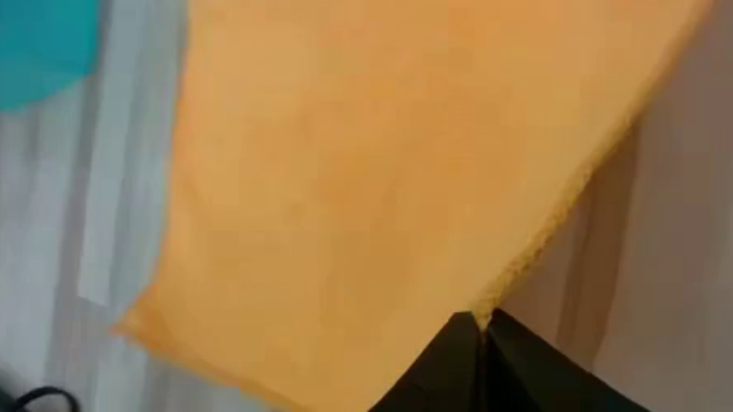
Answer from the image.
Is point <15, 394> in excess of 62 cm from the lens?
no
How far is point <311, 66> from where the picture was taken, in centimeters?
It's 25.0 cm away.
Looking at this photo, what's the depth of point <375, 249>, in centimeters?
Point <375, 249> sits about 22.0 cm away.
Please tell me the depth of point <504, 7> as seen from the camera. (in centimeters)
I'd say 19.1 cm.
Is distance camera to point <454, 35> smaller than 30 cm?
yes
